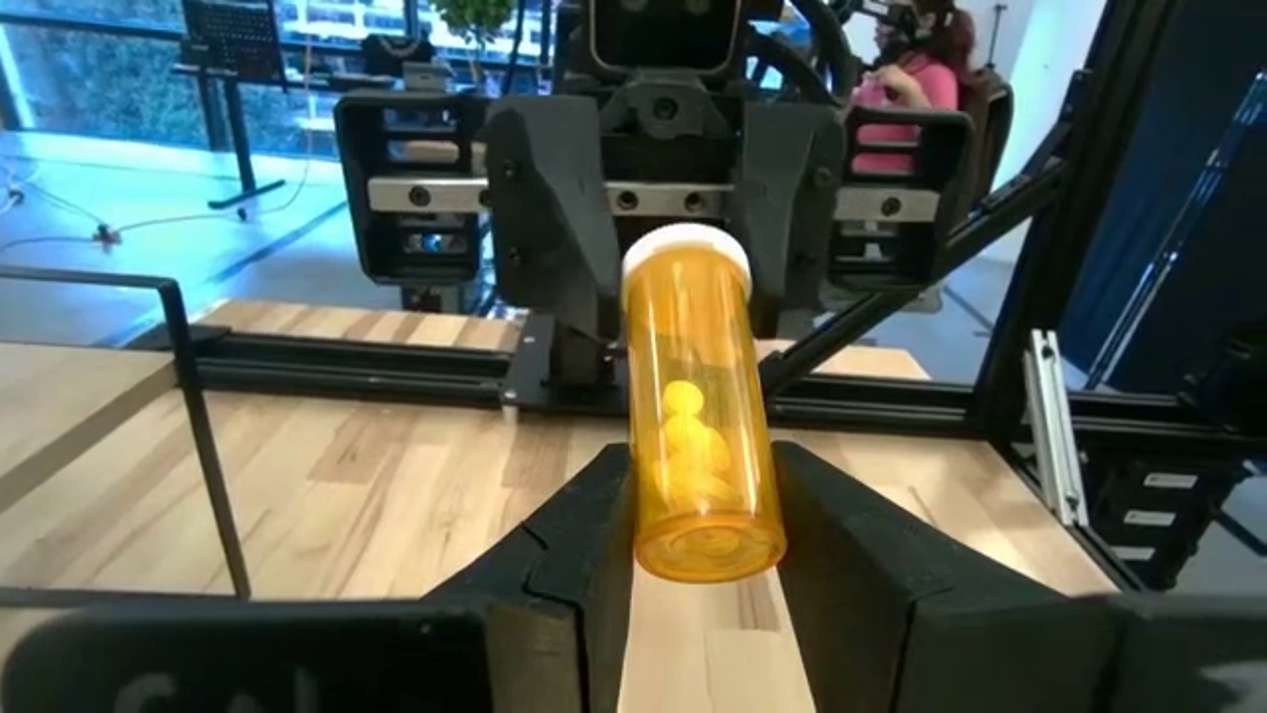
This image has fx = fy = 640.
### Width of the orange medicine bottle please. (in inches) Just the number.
0.8

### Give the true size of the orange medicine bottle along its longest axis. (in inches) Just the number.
2.5

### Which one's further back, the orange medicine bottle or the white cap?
white cap

